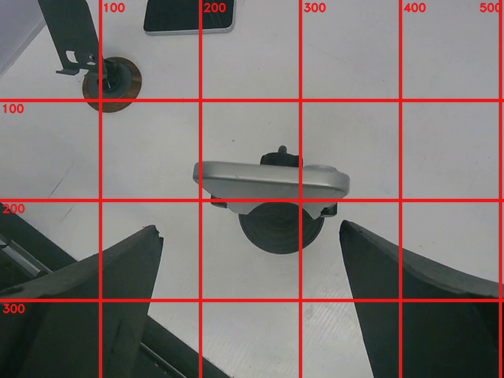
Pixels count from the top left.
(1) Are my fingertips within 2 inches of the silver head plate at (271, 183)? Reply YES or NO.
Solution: YES
